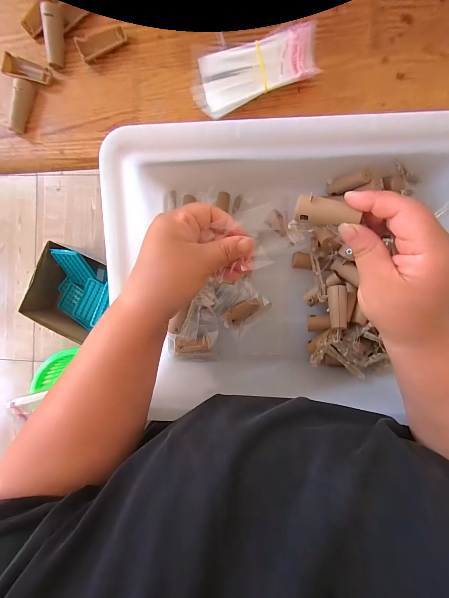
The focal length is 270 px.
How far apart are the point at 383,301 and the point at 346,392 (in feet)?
0.554

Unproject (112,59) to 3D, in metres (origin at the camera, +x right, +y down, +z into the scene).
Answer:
(-0.117, -0.249, 0.277)

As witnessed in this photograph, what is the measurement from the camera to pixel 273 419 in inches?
8.25

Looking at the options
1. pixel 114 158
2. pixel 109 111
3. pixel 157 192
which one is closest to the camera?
pixel 114 158

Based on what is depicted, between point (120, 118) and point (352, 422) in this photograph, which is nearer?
point (352, 422)

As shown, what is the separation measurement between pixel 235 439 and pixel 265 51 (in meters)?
0.331

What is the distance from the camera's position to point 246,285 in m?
0.355

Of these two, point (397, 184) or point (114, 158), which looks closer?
point (114, 158)

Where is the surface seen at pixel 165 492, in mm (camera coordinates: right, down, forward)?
(-37, 122, 167)

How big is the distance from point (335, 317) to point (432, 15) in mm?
301

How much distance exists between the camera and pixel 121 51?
0.904 ft

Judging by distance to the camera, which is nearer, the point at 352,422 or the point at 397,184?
the point at 352,422

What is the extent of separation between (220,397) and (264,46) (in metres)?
0.325

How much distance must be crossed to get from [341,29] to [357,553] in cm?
41.5

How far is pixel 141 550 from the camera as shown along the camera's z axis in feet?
0.456

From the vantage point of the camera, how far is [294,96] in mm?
266

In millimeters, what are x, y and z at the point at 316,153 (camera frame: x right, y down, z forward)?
(90, -141, 260)

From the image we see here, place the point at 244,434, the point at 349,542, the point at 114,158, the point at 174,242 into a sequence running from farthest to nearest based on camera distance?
the point at 114,158
the point at 174,242
the point at 244,434
the point at 349,542

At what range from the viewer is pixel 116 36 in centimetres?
27.1

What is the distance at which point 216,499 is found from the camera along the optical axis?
0.156m

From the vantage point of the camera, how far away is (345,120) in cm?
23.3

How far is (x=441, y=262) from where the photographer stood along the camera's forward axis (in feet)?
0.571

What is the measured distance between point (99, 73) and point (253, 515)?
410 mm
